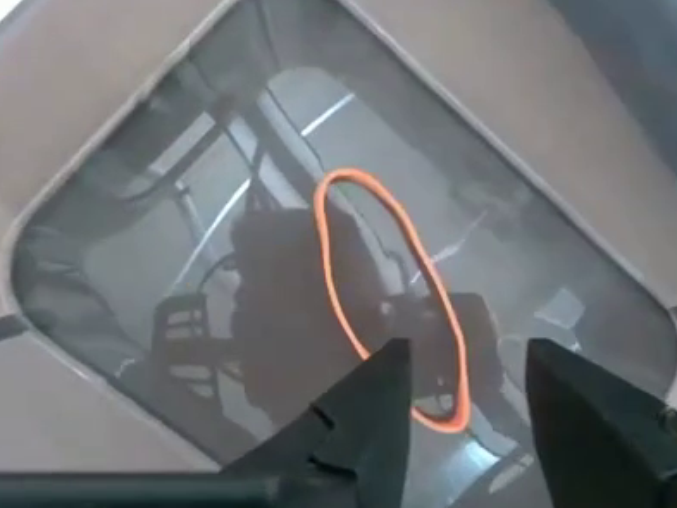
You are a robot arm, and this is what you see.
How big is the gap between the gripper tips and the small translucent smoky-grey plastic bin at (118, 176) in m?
0.104

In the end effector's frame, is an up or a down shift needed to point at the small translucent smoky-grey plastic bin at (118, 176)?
up

